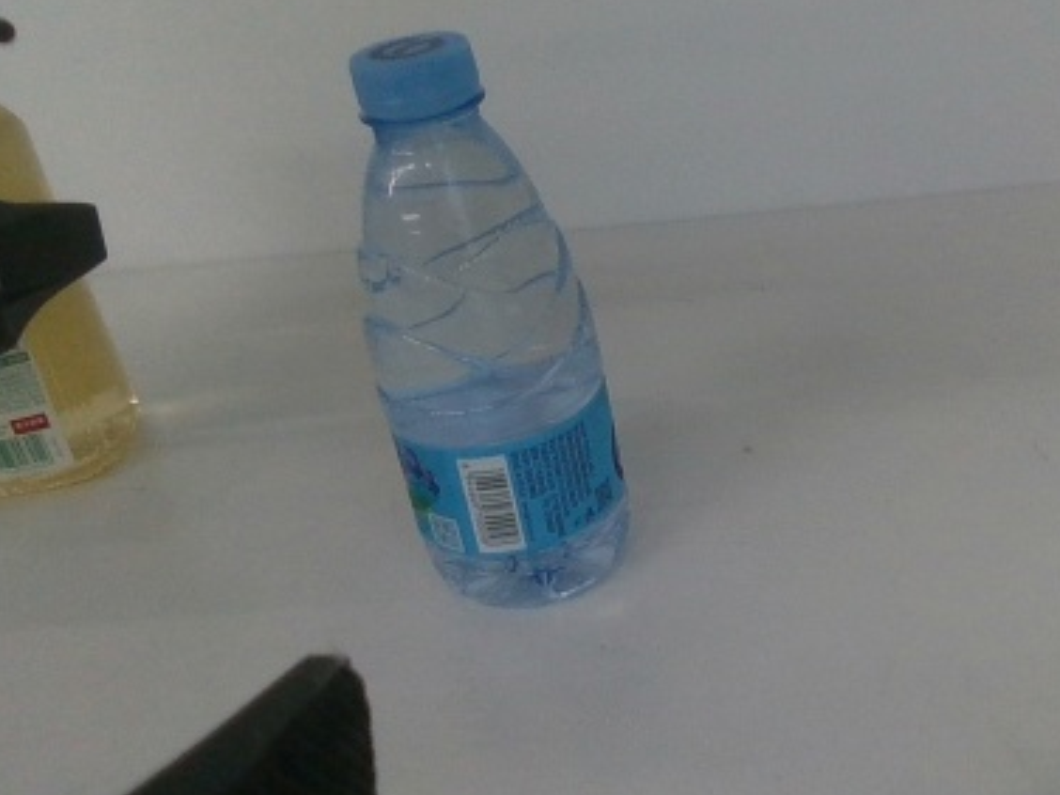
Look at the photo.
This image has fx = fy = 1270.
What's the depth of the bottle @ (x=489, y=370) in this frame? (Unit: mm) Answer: 344 millimetres
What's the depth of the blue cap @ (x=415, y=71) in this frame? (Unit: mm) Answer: 314 millimetres
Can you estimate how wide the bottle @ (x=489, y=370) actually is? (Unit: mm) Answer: 61 millimetres
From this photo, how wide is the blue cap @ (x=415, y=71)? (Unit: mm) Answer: 31 millimetres
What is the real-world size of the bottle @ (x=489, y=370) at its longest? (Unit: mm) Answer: 167 millimetres
